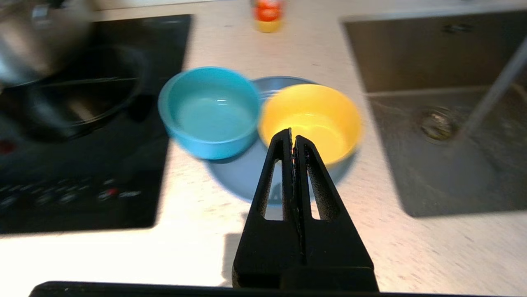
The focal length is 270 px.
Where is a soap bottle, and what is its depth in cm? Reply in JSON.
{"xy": [266, 22], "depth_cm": 47.3}
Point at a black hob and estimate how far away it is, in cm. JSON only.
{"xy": [81, 170], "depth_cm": 34.8}
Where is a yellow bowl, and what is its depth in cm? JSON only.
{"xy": [310, 108], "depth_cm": 35.7}
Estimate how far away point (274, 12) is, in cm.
46.4
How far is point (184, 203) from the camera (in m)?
0.317
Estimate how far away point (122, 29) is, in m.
0.520
